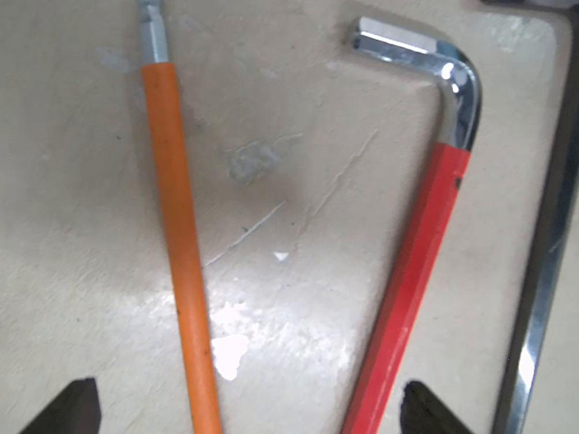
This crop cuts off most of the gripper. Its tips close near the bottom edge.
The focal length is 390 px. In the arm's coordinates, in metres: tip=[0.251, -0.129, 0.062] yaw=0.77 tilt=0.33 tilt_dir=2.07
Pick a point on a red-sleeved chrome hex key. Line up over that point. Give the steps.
Red-sleeved chrome hex key: at (385, 41)
Where the gripper would land: (230, 306)
Offset right in the image ≈ 0.048 m
Offset up in the image ≈ 0.088 m
Image right, in the arm's axes = (cos(yaw), sin(yaw)) = (cos(0.77), sin(0.77)) = (0.718, 0.696)
Image up, in the arm's axes = (-sin(yaw), cos(yaw)) = (-0.696, 0.718)
Move = offset right × image right + offset up × image up = 0.048 × (0.718, 0.696) + 0.088 × (-0.696, 0.718) = (-0.027, 0.097) m
New position = tip + move = (0.251, -0.129) + (-0.027, 0.097) = (0.224, -0.032) m
Distance to move = √((-0.027)² + 0.097²) = 0.101 m
Lined up before the move (within 0.02 m)? 0.101 ≥ 0.02, so no
